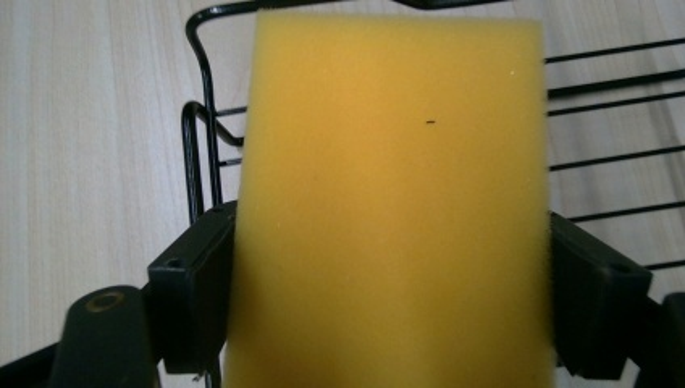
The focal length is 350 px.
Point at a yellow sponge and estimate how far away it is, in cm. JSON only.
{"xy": [391, 290], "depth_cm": 7.0}
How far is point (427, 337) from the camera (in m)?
0.069
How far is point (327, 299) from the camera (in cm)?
7.1
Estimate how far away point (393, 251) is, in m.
0.071
